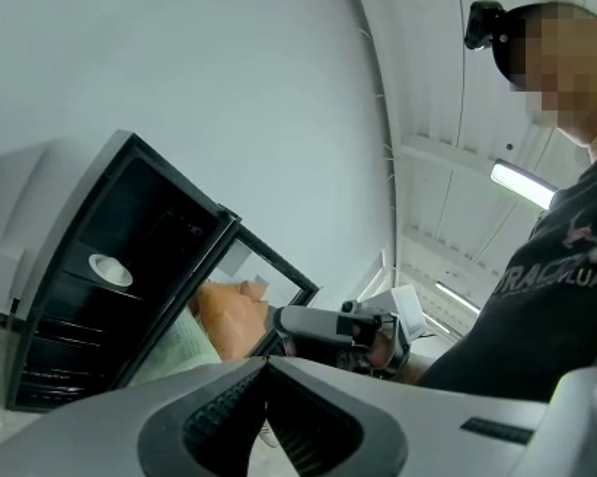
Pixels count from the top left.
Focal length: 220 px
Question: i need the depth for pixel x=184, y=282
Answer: Pixel x=184, y=282 lies at roughly 20.5 inches from the camera.

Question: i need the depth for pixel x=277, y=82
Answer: Pixel x=277, y=82 lies at roughly 43.3 inches from the camera.

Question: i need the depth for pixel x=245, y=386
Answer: Pixel x=245, y=386 lies at roughly 3.2 inches from the camera.

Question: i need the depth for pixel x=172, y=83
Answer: Pixel x=172, y=83 lies at roughly 27.9 inches from the camera.

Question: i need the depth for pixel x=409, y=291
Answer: Pixel x=409, y=291 lies at roughly 11.0 inches from the camera.

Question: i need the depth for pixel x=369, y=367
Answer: Pixel x=369, y=367 lies at roughly 8.9 inches from the camera.

